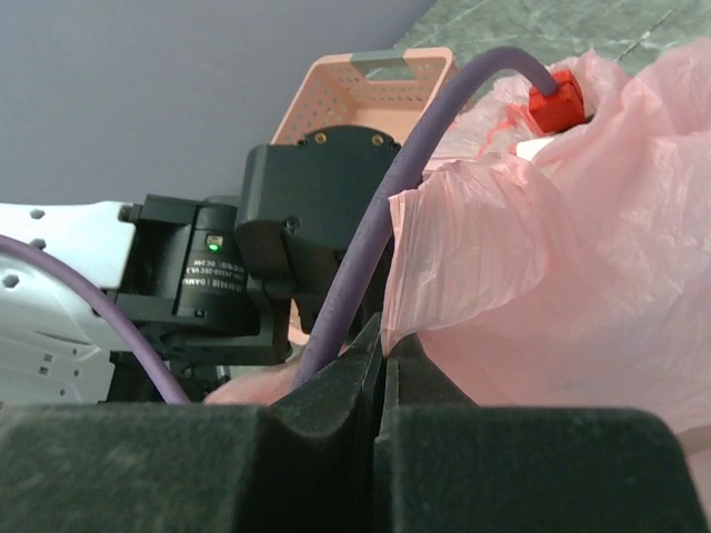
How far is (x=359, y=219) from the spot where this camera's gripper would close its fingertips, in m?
0.044

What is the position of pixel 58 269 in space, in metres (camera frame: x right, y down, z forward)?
(-0.120, 0.001, 0.208)

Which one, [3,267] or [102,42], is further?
[102,42]

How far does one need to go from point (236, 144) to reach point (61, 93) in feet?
0.666

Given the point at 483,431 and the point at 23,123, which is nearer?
the point at 483,431

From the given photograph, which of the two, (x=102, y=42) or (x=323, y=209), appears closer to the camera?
(x=323, y=209)

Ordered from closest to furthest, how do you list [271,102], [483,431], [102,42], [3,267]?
1. [483,431]
2. [3,267]
3. [102,42]
4. [271,102]

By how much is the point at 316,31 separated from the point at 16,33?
0.318m

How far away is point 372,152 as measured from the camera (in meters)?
0.184

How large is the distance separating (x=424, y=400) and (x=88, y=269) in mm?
187

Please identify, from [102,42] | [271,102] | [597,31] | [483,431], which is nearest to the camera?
[483,431]

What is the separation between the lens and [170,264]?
0.224 m

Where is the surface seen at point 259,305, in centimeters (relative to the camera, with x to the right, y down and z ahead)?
(-4.2, 1.7, 22.0)

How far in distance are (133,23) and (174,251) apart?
45.6 centimetres

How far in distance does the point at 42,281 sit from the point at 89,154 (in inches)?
19.61

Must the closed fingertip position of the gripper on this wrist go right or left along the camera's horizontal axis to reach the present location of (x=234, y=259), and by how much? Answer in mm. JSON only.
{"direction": "left", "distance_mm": 65}

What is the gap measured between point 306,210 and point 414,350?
83 mm

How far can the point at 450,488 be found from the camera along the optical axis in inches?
1.15

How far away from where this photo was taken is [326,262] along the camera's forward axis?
7.08 inches

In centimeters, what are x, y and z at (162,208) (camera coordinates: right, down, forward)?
(-8.8, -2.7, 23.3)

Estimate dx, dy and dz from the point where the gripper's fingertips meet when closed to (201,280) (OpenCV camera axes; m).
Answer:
(-0.078, -0.012, 0.070)

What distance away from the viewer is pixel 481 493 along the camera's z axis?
29mm

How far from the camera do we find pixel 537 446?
1.19 inches

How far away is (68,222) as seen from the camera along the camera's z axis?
22.8cm

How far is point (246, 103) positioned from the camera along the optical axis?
2.165ft

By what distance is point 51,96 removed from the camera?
586 millimetres

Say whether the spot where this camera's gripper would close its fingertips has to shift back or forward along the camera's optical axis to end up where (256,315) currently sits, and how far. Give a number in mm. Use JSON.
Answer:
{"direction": "forward", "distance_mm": 77}
